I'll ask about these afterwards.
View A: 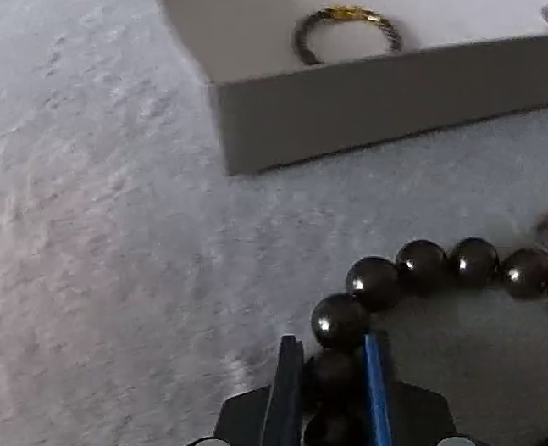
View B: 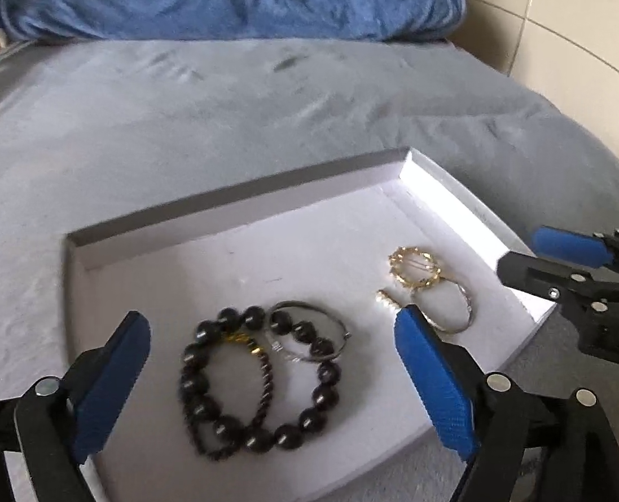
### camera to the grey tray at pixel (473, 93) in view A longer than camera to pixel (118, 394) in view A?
yes

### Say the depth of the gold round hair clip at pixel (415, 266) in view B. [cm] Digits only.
24.6

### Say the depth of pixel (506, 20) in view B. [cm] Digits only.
111.1

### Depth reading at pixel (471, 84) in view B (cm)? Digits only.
62.4

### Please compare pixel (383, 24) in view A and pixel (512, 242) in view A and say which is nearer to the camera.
pixel (512, 242) in view A

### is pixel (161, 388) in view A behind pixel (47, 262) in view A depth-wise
no

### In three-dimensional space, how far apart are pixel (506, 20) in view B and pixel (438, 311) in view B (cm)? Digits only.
159.4

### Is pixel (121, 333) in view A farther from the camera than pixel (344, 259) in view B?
no

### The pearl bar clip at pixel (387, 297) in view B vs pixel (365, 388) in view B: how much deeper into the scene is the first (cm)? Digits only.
4.1

